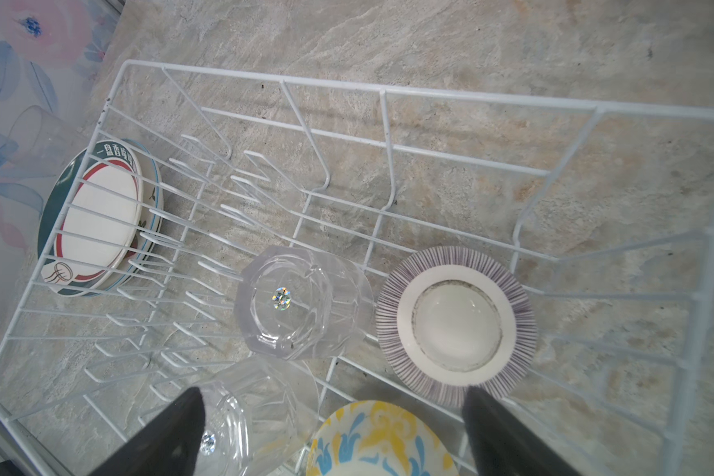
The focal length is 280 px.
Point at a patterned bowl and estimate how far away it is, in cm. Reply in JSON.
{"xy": [375, 449], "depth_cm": 18.2}
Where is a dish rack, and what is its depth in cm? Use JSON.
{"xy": [111, 353], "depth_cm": 35.4}
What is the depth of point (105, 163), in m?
0.375
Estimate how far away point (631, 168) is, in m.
0.218
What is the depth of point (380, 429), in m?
0.196
